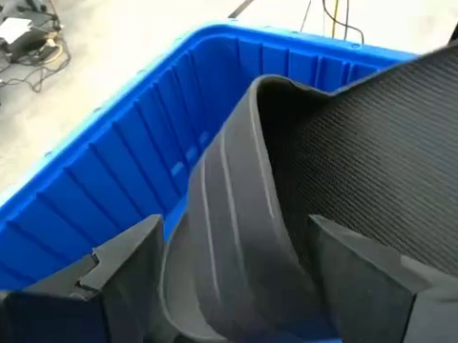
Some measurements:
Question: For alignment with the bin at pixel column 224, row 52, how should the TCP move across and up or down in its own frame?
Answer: Right: 0.010m; up: 0.066m.

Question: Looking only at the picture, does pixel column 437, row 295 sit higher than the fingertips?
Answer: No.

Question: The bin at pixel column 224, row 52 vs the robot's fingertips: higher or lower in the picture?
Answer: Higher.

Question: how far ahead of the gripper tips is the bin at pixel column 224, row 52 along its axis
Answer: 0.300m.

